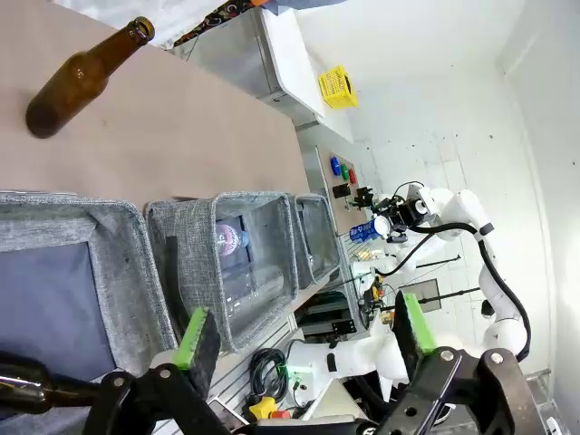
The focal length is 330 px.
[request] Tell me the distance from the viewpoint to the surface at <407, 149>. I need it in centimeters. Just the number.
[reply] 331
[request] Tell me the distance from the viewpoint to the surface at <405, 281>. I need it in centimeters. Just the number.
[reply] 267
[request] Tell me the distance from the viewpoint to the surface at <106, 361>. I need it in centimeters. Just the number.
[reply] 32
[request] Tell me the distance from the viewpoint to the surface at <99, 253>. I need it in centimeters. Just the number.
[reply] 34
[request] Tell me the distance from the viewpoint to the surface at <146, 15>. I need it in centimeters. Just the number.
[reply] 46
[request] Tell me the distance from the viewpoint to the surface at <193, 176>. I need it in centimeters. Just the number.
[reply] 56
